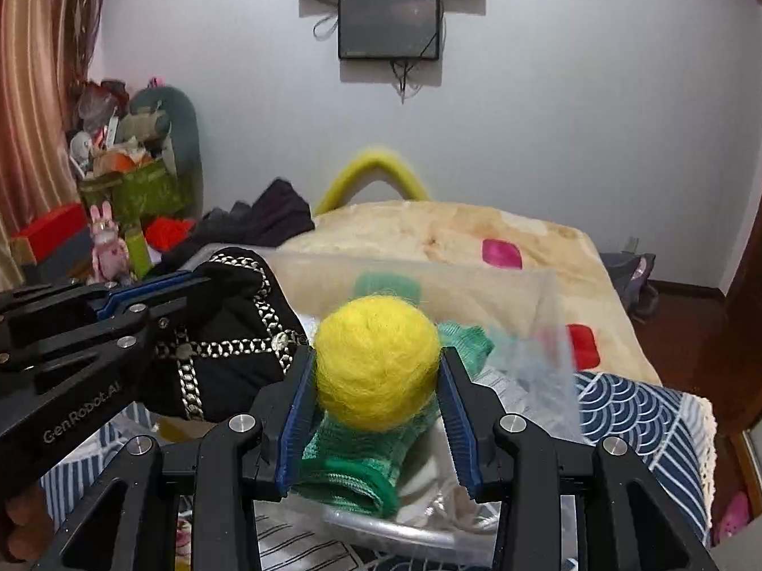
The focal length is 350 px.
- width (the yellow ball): 4 centimetres
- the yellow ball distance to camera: 10 centimetres
